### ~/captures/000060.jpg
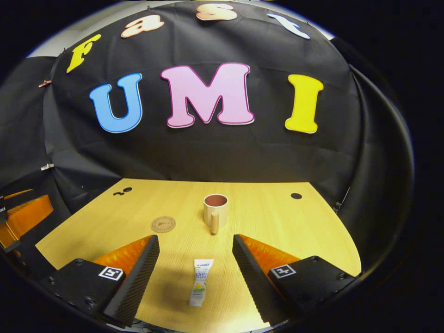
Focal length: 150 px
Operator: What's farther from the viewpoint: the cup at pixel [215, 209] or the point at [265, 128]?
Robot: The point at [265, 128]
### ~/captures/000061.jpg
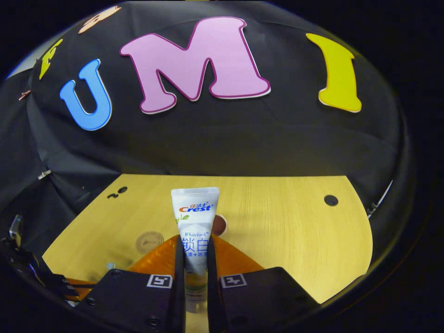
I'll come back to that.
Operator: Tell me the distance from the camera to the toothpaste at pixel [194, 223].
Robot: 12.8 centimetres
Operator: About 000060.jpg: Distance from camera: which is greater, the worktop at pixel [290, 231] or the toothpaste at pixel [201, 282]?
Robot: The worktop
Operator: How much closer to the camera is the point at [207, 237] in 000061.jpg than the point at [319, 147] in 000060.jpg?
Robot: 49.1 centimetres
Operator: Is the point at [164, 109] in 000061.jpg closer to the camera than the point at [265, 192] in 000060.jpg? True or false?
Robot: True
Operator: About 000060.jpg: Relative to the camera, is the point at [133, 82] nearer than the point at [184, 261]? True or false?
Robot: False
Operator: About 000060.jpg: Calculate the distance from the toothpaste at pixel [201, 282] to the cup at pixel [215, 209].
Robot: 23.3 centimetres
